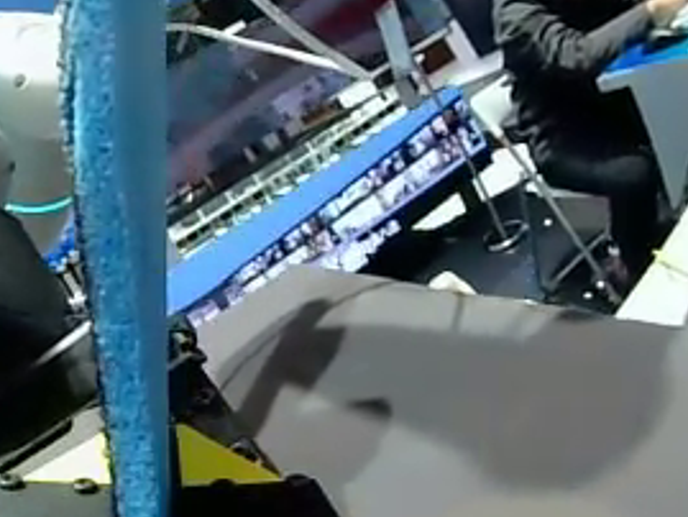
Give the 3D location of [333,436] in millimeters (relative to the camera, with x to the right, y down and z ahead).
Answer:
(-3, 138, 409)

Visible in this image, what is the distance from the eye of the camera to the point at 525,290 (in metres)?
1.976

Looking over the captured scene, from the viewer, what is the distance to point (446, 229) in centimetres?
286.7

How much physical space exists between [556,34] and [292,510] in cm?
126.0

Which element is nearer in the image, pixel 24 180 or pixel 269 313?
pixel 24 180

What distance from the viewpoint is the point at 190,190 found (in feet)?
7.645

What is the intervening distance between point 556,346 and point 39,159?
357 mm

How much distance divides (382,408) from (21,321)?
1.063 feet

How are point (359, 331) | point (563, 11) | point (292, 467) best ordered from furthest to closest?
point (563, 11) > point (359, 331) > point (292, 467)

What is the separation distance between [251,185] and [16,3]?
1311mm

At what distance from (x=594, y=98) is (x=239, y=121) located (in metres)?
1.713

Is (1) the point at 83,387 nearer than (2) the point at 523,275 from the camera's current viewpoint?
Yes

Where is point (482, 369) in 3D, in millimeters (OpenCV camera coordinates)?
(106, 81, 391)

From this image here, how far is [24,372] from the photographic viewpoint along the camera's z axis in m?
0.147

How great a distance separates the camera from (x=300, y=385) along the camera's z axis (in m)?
0.521

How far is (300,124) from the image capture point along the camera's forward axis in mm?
2500

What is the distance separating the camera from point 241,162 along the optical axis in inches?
94.78

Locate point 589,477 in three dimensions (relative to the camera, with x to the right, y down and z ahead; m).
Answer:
(0.136, 0.111, 0.247)

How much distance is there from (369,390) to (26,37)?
1.203 ft

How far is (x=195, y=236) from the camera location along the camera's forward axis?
2.306 metres

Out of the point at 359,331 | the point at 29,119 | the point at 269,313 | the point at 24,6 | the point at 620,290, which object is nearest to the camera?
the point at 29,119

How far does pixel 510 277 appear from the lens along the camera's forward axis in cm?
212.7
